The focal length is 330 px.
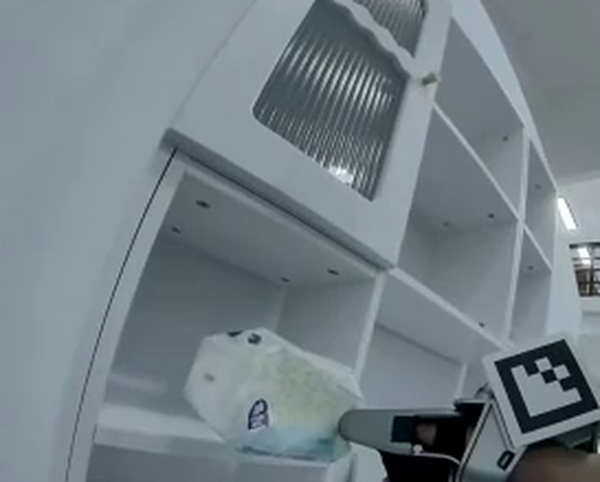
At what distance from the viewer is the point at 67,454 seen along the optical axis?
0.205 meters

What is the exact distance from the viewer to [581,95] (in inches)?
150.58

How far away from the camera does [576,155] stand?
13.630 ft

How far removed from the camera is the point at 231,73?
33.2 cm

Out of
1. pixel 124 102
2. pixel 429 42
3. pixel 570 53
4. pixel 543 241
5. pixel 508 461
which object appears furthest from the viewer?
pixel 570 53

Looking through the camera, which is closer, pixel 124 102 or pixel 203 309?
pixel 124 102

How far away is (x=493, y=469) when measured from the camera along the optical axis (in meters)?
0.137

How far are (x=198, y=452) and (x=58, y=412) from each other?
12.7cm

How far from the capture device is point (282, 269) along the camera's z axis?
19.62 inches

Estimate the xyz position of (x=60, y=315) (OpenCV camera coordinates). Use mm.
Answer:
(-190, 49, 231)

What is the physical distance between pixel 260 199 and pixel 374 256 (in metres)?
0.157

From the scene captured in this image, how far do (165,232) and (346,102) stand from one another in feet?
0.994

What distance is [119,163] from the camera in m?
0.278

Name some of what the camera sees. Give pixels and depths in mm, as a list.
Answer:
- shelf board [152, 423]: 279 mm

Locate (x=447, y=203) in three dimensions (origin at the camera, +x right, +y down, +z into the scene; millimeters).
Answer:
(351, -101, 768)

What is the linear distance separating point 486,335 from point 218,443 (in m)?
0.537

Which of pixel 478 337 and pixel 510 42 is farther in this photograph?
pixel 510 42

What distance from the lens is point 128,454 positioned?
40.7 centimetres
